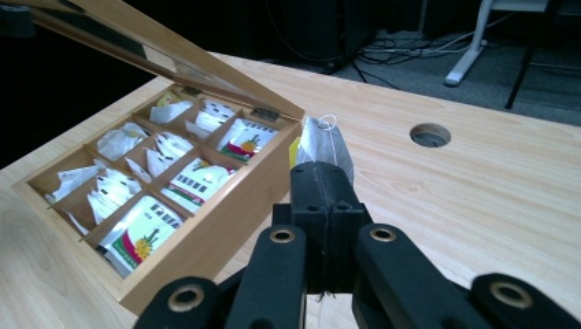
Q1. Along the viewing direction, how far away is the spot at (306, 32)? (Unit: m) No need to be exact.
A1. 1.65 m.

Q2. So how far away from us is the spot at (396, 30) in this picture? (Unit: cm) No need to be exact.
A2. 212 cm.

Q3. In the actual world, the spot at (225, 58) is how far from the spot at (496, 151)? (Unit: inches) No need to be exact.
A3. 21 in.

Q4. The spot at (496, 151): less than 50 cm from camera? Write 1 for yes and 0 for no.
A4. 1

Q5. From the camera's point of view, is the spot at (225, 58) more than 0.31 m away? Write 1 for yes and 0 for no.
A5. 1

